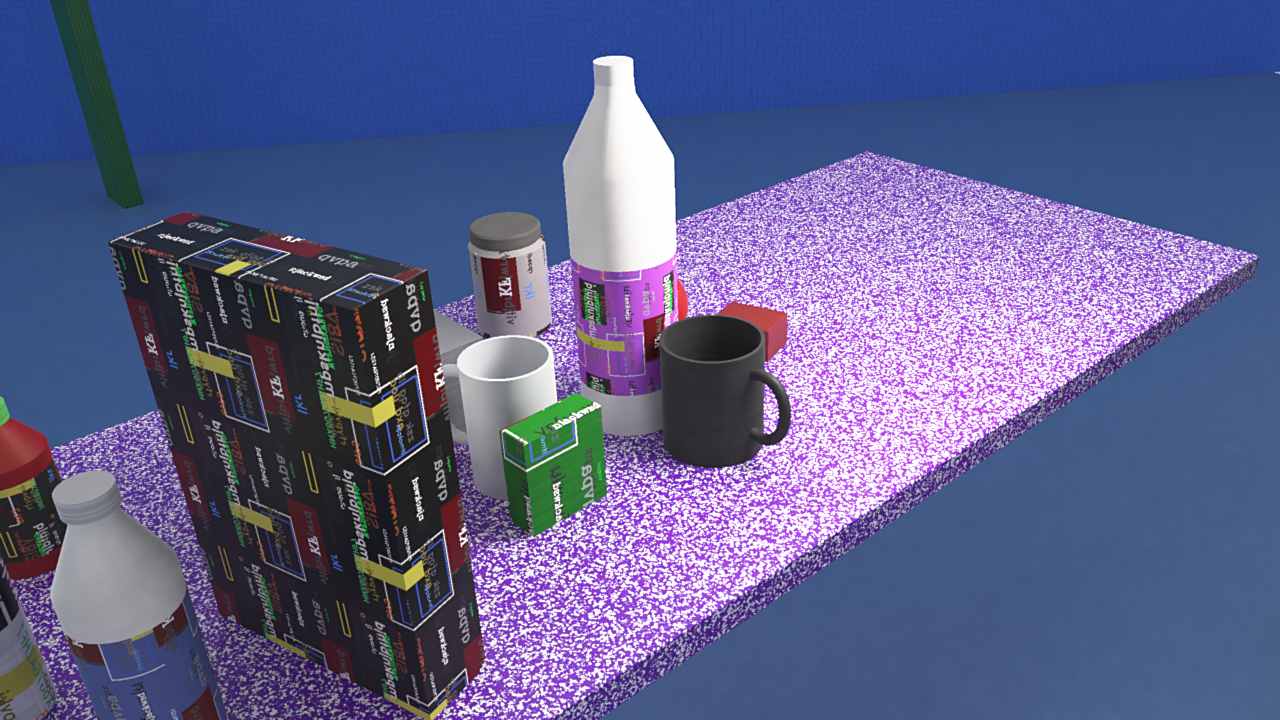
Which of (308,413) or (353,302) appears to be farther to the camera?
(308,413)

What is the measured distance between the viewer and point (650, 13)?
13.257 feet

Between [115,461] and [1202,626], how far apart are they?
155.5cm

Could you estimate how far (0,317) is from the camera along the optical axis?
2.86 m

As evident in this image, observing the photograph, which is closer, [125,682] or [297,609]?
[125,682]

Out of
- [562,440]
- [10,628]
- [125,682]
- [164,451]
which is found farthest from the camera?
[164,451]

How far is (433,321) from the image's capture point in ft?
1.90

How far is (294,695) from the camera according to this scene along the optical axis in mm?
685

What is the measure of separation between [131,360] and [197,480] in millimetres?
2151

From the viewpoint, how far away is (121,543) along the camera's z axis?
0.56 meters

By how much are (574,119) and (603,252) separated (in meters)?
3.46

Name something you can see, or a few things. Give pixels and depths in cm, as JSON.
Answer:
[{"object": "mug", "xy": [718, 392], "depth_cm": 85.1}, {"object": "box", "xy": [554, 463], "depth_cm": 80.4}]

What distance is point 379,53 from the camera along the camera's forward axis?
4.00 metres

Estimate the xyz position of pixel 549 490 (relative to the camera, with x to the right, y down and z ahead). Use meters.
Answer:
(-0.068, 0.098, 0.810)

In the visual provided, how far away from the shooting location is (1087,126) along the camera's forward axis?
390.4 centimetres

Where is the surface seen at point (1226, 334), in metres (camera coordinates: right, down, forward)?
(1.355, -0.059, 2.496)

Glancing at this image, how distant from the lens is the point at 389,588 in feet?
2.03

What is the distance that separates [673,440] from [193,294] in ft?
1.37
